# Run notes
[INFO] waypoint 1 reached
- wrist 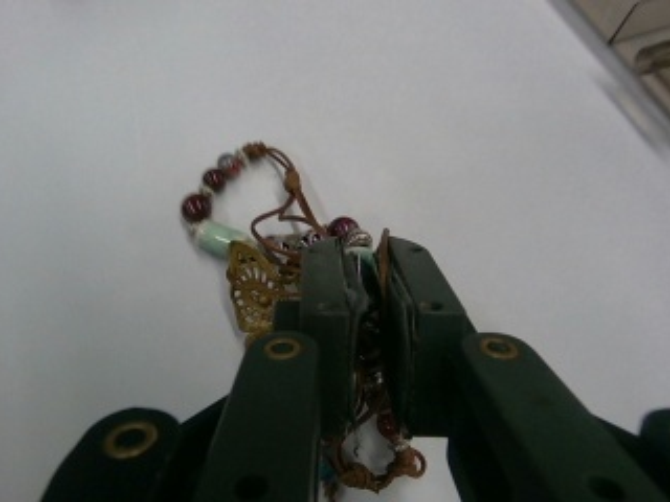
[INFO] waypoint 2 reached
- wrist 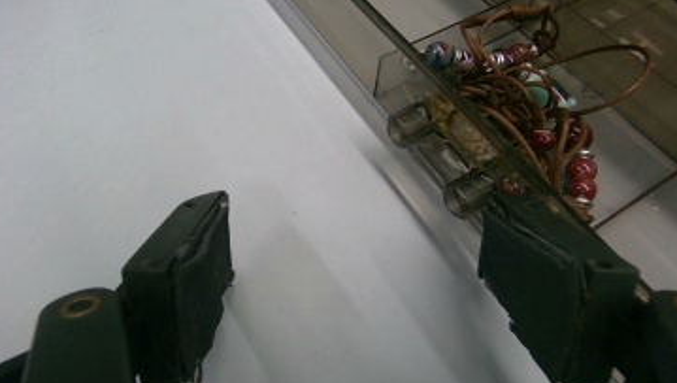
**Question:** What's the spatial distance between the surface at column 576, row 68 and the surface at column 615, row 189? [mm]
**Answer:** roughly 49 millimetres

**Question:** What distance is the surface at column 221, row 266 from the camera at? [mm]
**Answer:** roughly 85 millimetres

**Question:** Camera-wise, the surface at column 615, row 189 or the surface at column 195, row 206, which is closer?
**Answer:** the surface at column 195, row 206

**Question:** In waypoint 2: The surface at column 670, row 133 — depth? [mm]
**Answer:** roughly 141 millimetres

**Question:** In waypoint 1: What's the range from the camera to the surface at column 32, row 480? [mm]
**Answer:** roughly 116 millimetres

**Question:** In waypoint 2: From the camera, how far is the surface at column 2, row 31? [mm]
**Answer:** roughly 150 millimetres

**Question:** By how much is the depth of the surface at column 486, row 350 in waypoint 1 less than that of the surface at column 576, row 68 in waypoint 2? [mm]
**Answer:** 81 millimetres

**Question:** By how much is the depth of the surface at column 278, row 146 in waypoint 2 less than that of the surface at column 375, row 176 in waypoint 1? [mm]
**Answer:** 27 millimetres

